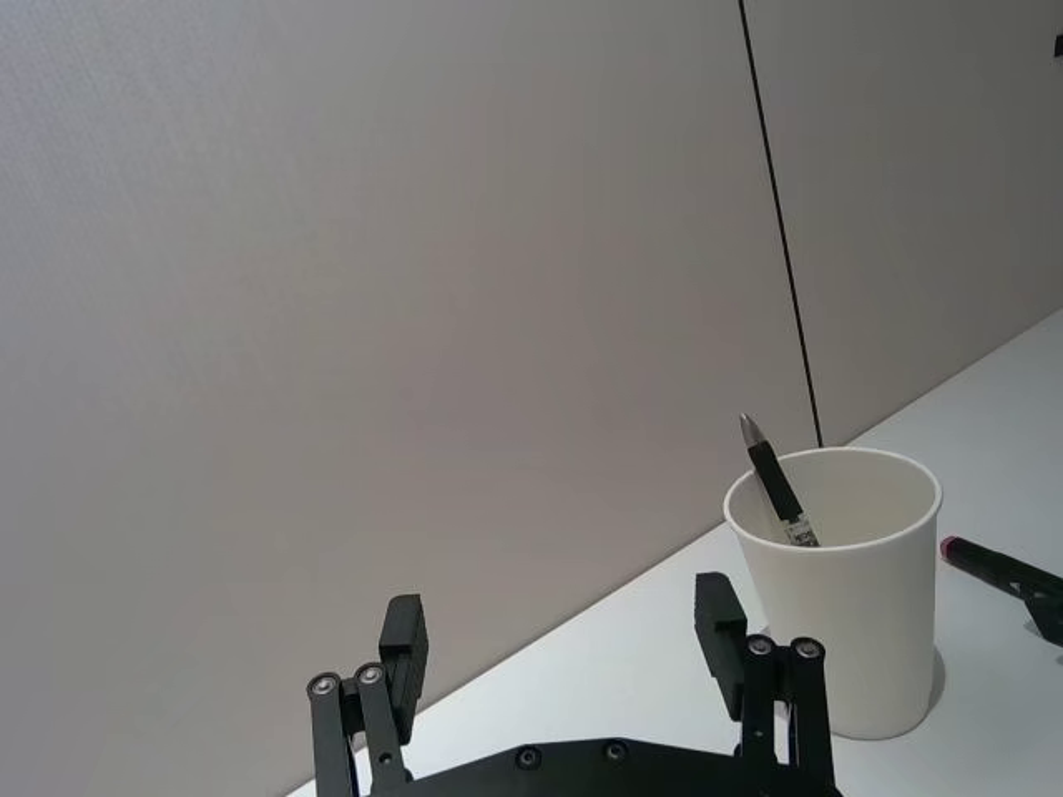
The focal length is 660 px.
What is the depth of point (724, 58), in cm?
44.8
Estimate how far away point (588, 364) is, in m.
0.43
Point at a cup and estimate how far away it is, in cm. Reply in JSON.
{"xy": [854, 593], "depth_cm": 26.6}
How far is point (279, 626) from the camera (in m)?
0.35
